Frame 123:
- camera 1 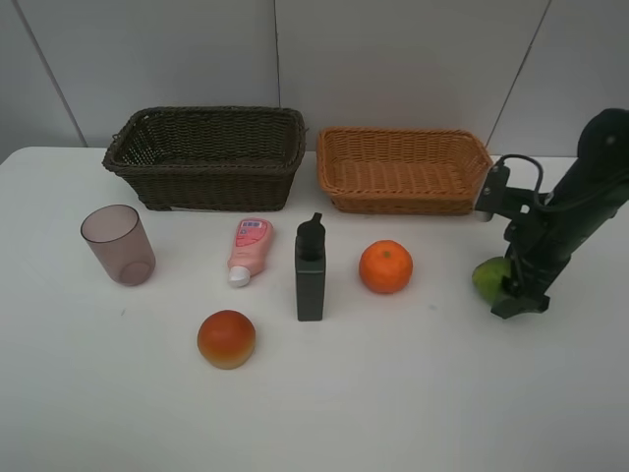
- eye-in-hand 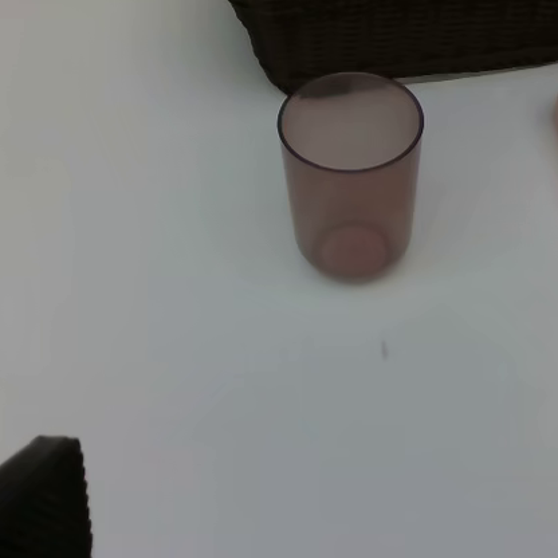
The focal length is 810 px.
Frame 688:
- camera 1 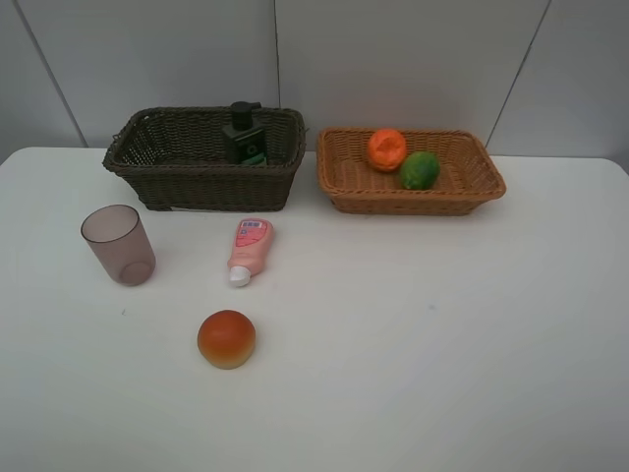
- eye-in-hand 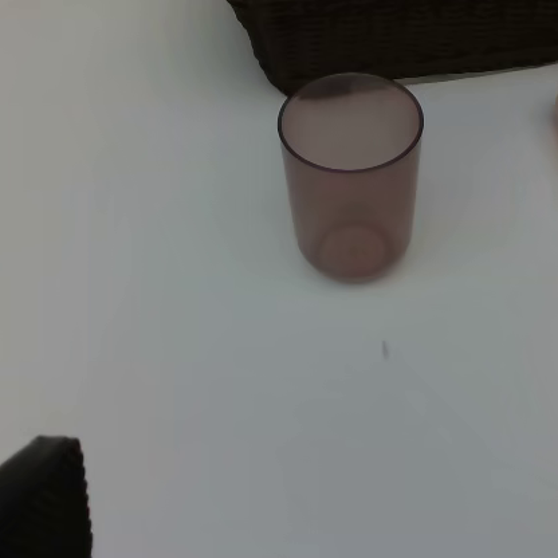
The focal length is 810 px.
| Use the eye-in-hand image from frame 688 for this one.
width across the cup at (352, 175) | 6.2 centimeters |
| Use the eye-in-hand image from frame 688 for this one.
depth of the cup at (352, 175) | 35.7 centimeters |
